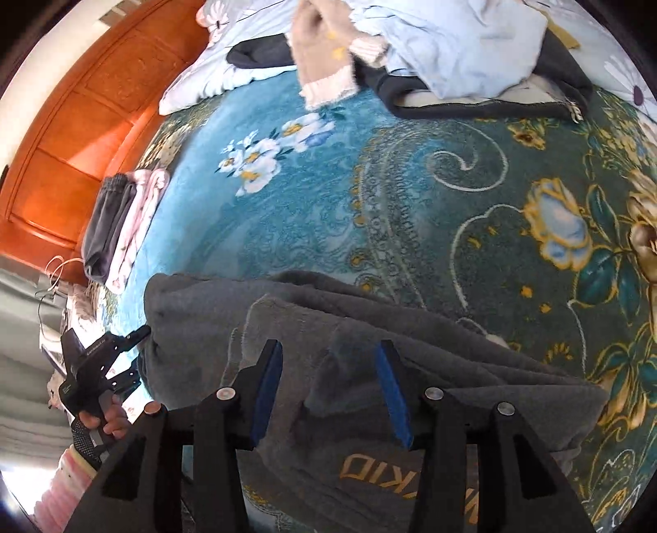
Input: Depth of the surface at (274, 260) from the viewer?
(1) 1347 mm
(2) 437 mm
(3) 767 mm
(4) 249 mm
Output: 4
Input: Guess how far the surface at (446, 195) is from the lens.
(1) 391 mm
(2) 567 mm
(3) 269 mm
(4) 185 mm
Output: 4
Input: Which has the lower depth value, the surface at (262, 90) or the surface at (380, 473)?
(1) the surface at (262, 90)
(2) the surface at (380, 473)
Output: 2
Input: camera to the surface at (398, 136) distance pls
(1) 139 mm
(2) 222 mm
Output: 2
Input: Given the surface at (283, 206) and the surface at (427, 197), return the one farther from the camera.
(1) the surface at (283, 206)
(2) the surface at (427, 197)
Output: 1
